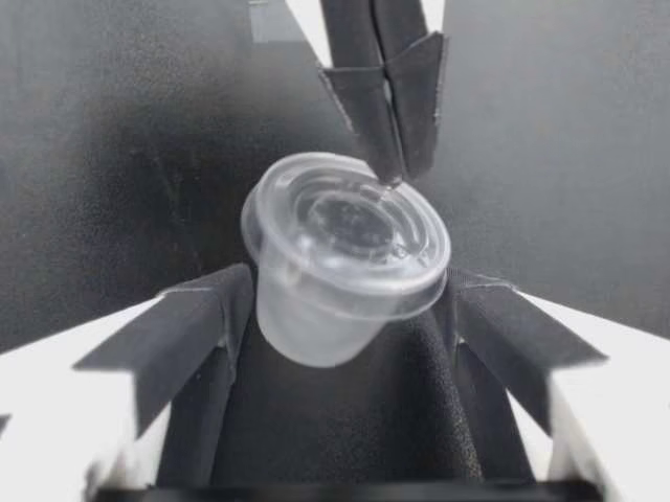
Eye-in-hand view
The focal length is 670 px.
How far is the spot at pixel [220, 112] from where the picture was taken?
7.3 inches, roughly.
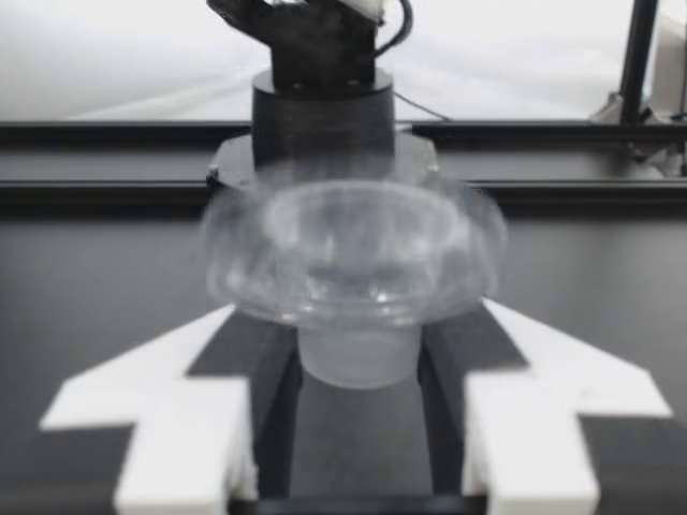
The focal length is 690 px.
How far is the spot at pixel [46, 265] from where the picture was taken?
19.6 inches, roughly.
